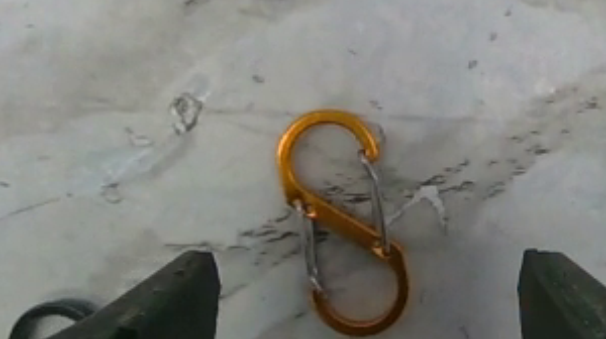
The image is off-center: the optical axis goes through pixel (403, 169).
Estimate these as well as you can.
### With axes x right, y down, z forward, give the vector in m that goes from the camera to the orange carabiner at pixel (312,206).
(-0.021, 0.008, 0.179)

